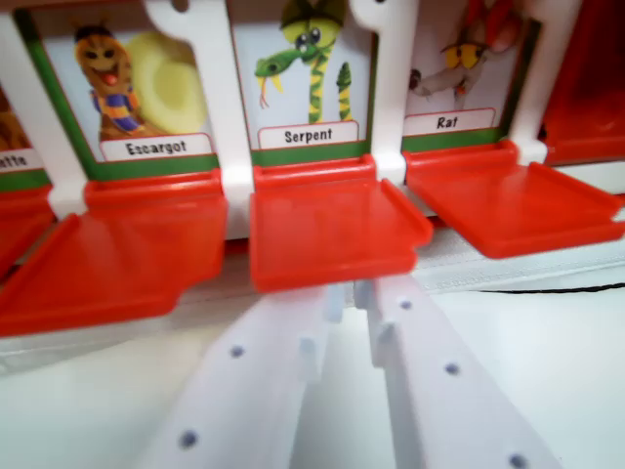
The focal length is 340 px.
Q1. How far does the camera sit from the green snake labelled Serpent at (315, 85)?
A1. 6.7 centimetres

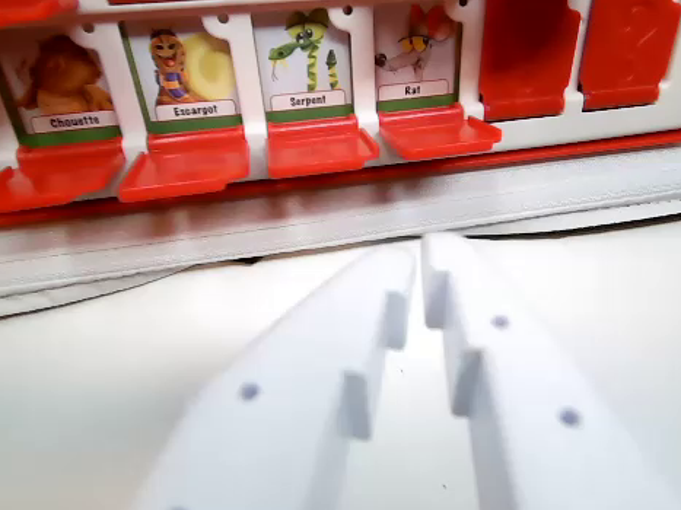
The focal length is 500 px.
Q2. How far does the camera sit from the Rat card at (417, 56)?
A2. 14.4 centimetres

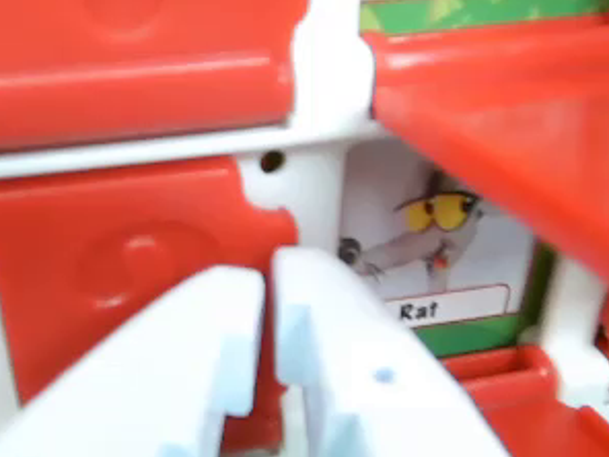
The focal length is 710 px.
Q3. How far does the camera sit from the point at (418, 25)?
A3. 6.8 centimetres

